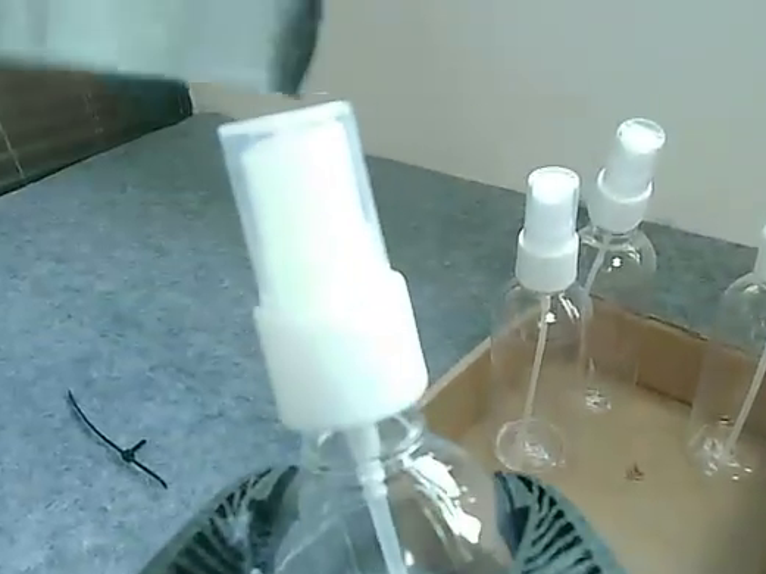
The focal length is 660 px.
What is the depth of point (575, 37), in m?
0.442
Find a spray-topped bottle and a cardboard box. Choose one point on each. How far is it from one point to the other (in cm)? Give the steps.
Spray-topped bottle: at (541, 315), depth ~ 26.0 cm
Cardboard box: at (712, 548), depth ~ 27.2 cm
Gap across the image ~ 11.9 cm
Depth gap = 27.2 - 26.0 = 1.2 cm
Distance = sqrt(gap across the image**2 + depth gap**2) = sqrt(11.9**2 + 1.2**2) = 12.0 cm
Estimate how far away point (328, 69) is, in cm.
58.6
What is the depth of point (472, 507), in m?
0.108
